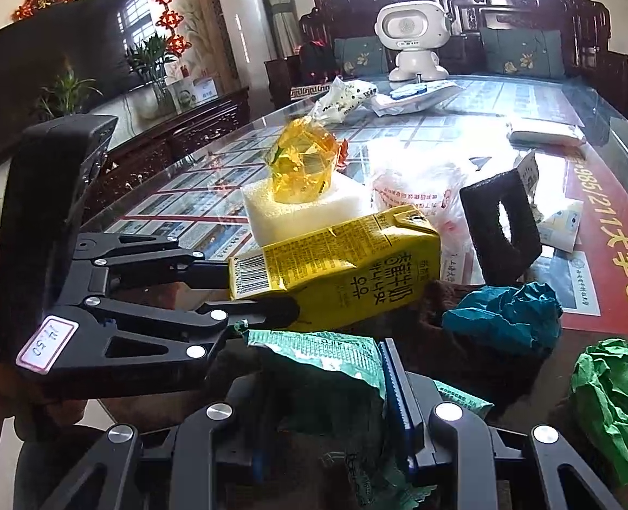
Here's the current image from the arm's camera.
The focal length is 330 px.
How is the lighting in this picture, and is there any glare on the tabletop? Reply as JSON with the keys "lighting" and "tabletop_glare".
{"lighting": "bright towards the back, darker in the foreground", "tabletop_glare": true}
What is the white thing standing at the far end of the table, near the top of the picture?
It looks like a small white toy robot or robot-shaped device with a rounded head.
What's the camera depth reading for the green wrapper at (331, 391)?
Approximately 3.8 inches.
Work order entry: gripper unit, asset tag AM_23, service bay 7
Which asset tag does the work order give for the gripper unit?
AM_23
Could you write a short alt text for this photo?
Black gripper jaws hold a green wrapper in front of a table scattered with packaging, crumpled paper and foam blocks in a living room.
